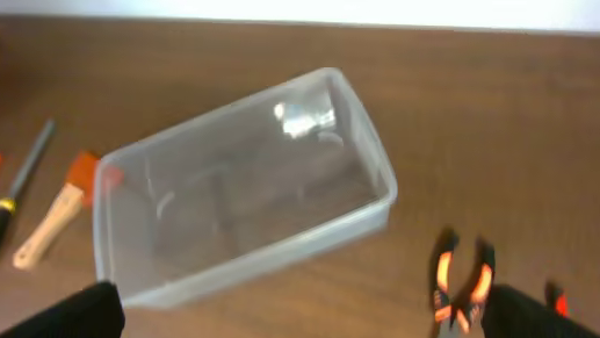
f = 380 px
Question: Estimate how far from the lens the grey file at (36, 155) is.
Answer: 24.5 inches

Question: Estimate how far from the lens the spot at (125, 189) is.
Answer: 19.4 inches

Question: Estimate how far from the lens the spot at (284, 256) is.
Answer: 17.3 inches

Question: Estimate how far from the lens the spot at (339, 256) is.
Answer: 17.4 inches

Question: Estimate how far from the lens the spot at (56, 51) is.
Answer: 29.7 inches

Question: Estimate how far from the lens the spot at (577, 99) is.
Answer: 18.4 inches

